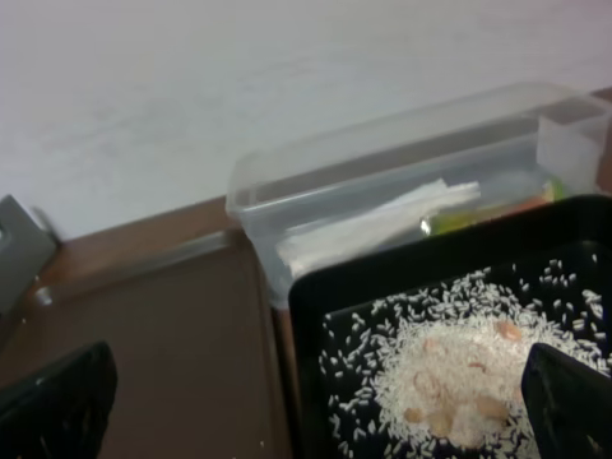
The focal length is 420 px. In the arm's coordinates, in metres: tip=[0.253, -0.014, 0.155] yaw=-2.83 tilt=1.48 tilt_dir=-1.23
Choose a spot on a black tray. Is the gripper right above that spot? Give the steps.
Black tray: pixel (585, 227)
Going straight down, the gripper lands: below the picture
Offset right in the picture ≈ 0.188 m
Offset up in the picture ≈ 0.232 m
Picture right, in the arm's axes = (cos(yaw), sin(yaw)) = (cos(-2.83), sin(-2.83)) = (-0.952, -0.307)
Picture up, in the arm's axes = (-sin(yaw), cos(yaw)) = (0.307, -0.952)
Move = offset right × picture right + offset up × picture up = 0.188 × (-0.952, -0.307) + 0.232 × (0.307, -0.952) = (-0.108, -0.279) m
Target = tip + move = (0.253, -0.014) + (-0.108, -0.279) = (0.145, -0.293) m
Distance to move = √((-0.108)² + (-0.279)²) = 0.299 m
Lined up (within 0.02 m)? 0.299 ≥ 0.02, so no
